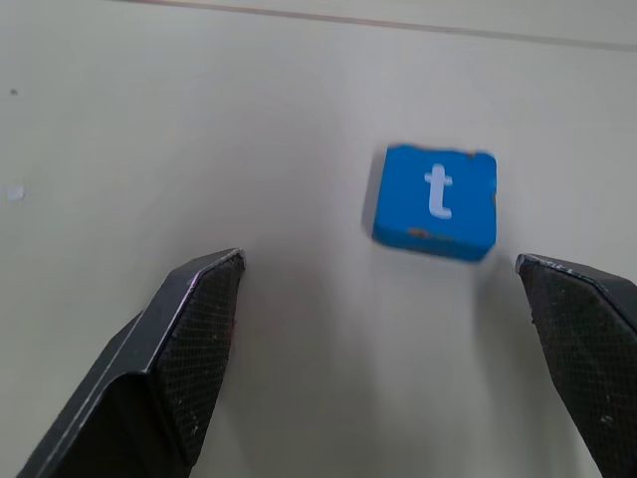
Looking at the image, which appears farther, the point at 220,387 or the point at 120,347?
the point at 220,387

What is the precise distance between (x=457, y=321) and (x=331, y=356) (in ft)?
0.109

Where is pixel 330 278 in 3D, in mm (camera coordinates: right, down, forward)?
(5, 10, 103)

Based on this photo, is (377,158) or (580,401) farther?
(377,158)

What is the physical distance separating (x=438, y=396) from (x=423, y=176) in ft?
0.183

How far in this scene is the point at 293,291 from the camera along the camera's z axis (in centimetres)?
10.1

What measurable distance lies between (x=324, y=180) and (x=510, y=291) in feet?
0.195

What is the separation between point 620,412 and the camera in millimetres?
65

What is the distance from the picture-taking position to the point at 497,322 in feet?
0.324

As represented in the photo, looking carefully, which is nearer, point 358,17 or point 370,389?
point 370,389

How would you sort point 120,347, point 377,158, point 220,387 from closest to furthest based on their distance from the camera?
point 120,347, point 220,387, point 377,158

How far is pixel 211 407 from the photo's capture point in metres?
0.075

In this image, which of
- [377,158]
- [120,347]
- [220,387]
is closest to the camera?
[120,347]

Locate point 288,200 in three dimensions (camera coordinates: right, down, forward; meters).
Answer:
(-0.007, -0.011, 0.114)

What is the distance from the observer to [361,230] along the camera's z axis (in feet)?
0.362

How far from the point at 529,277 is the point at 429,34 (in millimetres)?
107

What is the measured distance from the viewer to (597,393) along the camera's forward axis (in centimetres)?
6.9

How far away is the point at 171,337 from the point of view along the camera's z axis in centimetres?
6.3

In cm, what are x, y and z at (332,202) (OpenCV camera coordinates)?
(0.6, -1.0, 11.4)

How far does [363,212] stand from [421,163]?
21 millimetres

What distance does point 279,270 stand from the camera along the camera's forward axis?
0.104 meters

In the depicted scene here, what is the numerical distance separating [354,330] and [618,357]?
5.2 cm

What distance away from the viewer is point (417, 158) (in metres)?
0.109
